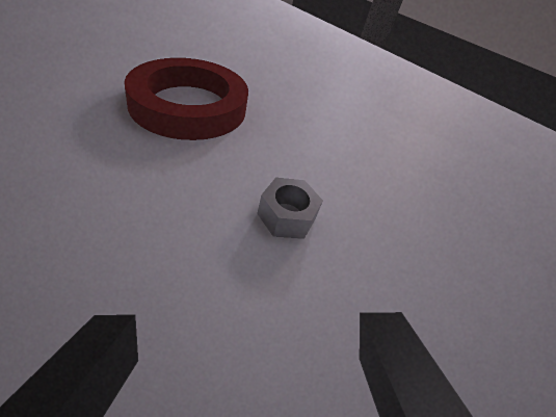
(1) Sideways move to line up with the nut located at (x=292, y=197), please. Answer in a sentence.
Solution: With respect to the gripper tips, the lateral displacement of the nut located at (x=292, y=197) is 1.8 centimetres to the right.
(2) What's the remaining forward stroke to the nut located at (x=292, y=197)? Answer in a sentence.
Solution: Looking down the gripper's axis, the fingertips are behind the nut located at (x=292, y=197) by 15.5 centimetres.
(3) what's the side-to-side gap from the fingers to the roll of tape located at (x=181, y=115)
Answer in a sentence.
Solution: The horizontal offset in the image from the tool tip to the roll of tape located at (x=181, y=115) is 7.3 centimetres to the left.
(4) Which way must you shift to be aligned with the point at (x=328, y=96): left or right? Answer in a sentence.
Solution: To grasp the point at (x=328, y=96), the jaws have to slide right.
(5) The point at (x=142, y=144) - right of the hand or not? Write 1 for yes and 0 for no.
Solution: 0
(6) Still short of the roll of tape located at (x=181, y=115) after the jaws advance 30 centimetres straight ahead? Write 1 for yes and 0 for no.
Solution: 0
